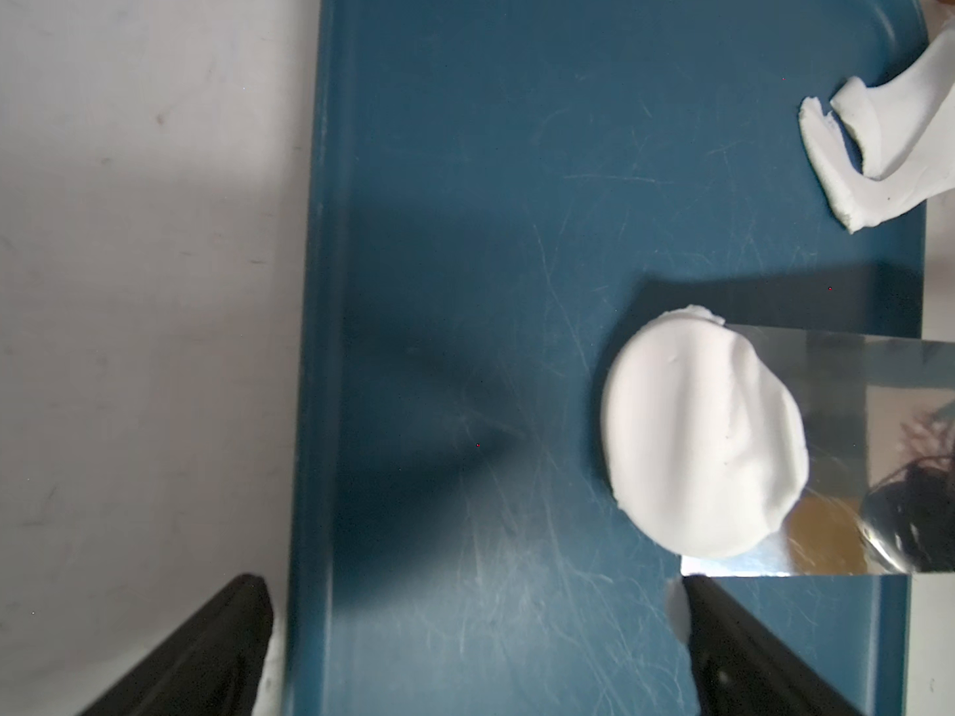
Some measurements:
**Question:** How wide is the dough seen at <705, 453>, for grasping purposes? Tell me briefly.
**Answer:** 6.3 cm or so.

